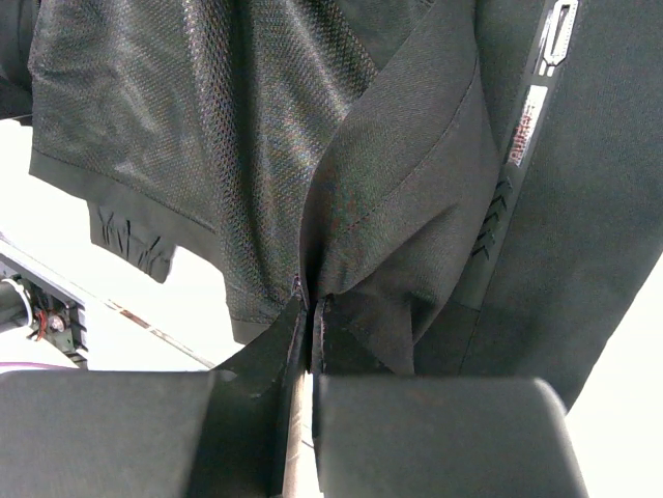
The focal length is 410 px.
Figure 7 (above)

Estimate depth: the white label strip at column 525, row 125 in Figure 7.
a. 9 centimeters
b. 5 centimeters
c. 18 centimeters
c
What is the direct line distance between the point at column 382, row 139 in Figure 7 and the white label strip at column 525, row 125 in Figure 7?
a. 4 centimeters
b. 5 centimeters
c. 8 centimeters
c
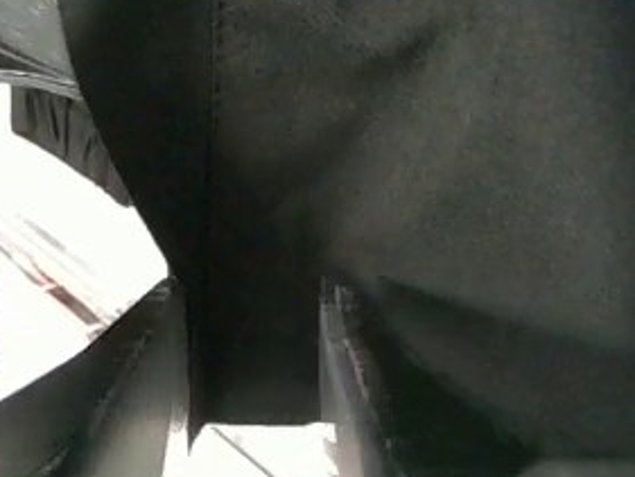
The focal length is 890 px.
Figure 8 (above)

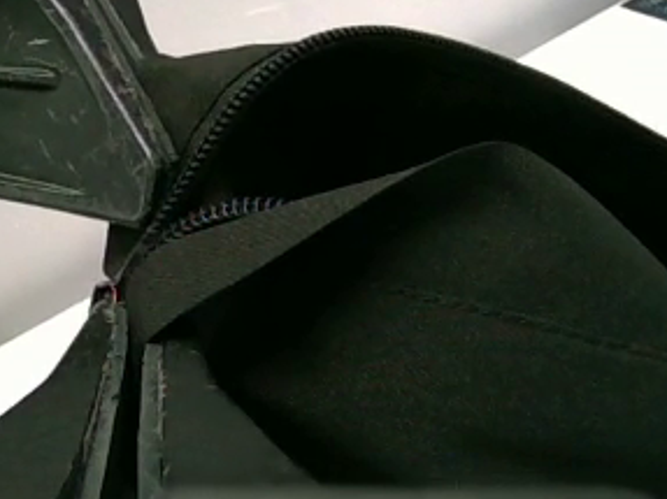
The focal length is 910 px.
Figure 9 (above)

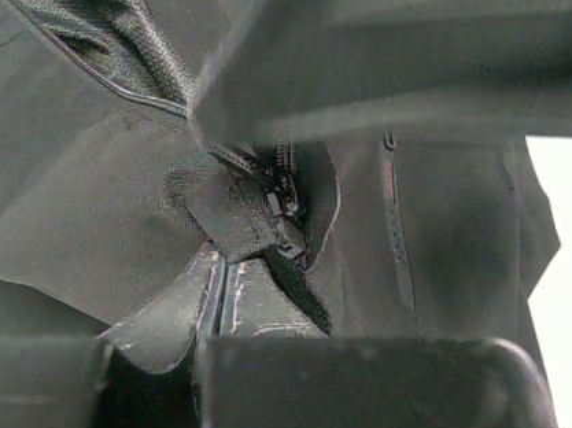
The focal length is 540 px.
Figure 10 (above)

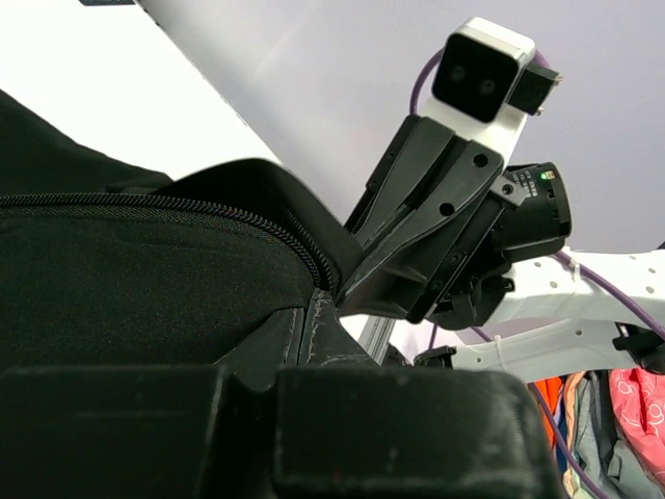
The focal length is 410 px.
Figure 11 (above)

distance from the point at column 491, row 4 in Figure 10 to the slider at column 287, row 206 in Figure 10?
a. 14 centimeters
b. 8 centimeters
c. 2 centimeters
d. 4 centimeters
b
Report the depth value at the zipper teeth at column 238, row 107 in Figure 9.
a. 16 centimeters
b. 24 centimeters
a
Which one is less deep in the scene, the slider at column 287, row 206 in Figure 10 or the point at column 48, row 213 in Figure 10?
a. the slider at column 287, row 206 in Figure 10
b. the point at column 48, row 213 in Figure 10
a
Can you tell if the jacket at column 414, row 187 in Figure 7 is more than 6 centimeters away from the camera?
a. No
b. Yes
b
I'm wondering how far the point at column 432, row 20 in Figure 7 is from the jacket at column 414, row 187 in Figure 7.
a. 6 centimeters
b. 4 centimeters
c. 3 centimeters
a
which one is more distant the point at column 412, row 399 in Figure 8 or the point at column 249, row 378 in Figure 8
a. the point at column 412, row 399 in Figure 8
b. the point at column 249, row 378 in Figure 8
b
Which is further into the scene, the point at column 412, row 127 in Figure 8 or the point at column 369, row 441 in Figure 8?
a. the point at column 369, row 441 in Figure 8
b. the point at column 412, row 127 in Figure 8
b
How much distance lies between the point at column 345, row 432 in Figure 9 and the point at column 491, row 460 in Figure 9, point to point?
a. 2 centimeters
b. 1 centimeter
a
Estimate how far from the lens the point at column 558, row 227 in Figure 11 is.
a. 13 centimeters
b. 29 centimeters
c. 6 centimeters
b
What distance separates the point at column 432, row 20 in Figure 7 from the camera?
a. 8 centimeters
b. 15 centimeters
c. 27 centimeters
b
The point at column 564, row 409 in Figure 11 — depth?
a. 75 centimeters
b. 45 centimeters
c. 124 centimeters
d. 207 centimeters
a
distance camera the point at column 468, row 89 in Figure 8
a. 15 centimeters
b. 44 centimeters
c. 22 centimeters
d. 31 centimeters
a
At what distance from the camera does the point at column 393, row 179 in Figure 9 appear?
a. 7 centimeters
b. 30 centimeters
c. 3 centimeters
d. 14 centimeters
d
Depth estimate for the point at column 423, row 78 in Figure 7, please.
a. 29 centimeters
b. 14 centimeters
b
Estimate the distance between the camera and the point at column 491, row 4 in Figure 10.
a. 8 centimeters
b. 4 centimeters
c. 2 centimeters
a
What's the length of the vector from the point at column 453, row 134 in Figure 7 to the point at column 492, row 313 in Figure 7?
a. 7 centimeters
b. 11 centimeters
b
